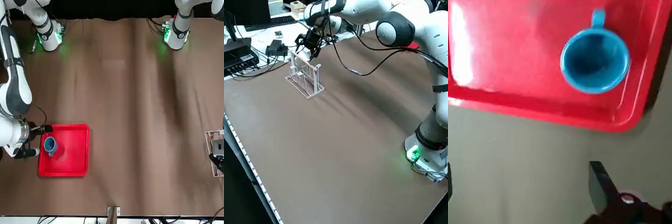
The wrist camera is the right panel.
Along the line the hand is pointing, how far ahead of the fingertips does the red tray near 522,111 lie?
8.2in

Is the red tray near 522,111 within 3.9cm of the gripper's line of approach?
yes

